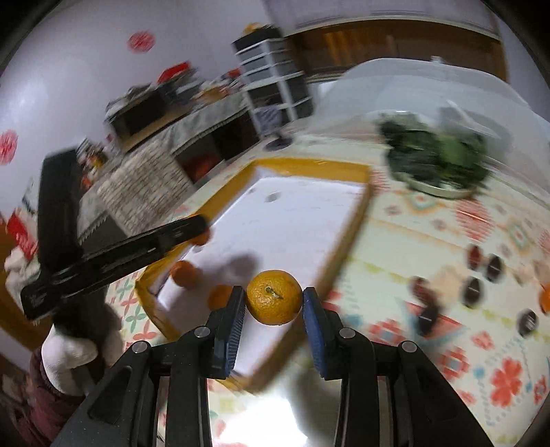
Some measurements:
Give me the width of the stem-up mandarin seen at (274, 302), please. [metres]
~0.031 m
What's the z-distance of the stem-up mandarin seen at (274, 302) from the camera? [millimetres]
~107 mm
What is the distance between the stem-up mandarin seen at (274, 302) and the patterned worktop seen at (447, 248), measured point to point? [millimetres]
~223 mm
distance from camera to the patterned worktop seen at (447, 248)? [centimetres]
~18.7 cm
